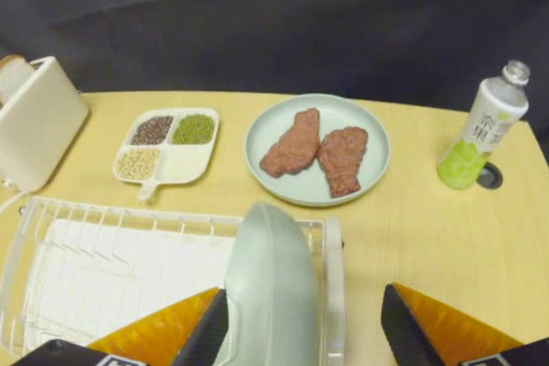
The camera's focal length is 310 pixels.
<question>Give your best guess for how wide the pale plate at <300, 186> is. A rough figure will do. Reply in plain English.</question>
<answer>The pale plate at <300, 186>: about 214 mm.</answer>
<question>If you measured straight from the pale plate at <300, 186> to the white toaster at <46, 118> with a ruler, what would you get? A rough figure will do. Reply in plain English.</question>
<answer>Roughly 445 mm in a straight line.</answer>
